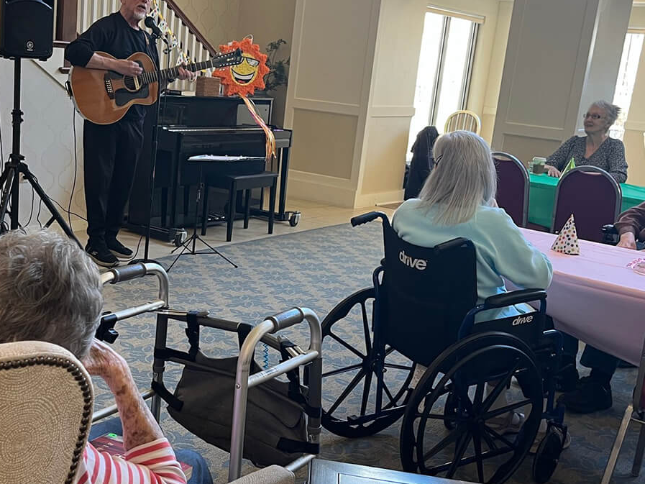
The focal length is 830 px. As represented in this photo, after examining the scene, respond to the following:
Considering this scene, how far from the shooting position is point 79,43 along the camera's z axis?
444cm

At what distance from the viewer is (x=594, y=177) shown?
4.49 metres

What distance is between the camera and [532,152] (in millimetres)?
7069

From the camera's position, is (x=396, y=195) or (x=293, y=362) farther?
(x=396, y=195)

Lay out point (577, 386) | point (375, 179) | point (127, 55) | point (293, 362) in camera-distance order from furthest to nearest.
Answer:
point (375, 179)
point (127, 55)
point (577, 386)
point (293, 362)

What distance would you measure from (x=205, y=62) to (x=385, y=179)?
3.69 meters

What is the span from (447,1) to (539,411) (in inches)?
307

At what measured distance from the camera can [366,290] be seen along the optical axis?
3056 millimetres

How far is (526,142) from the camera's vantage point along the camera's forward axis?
7.09 meters

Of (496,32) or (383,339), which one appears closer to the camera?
(383,339)

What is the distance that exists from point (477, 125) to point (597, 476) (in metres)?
5.47

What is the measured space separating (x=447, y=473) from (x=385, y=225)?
2.65ft

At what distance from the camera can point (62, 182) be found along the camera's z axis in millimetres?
5406

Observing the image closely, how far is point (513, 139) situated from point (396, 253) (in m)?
4.72

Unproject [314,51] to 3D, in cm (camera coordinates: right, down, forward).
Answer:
(-8, -177, 774)

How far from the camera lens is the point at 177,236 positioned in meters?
5.40

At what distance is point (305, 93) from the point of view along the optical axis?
785 cm

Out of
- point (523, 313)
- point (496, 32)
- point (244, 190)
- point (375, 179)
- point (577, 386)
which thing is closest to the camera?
point (523, 313)

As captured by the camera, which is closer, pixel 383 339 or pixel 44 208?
pixel 383 339

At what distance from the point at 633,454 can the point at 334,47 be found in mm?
5281

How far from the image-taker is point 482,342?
98.5 inches

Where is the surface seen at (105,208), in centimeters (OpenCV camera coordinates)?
(-131, -20, 487)

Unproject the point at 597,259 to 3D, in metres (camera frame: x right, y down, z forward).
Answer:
(1.01, 0.07, 3.20)
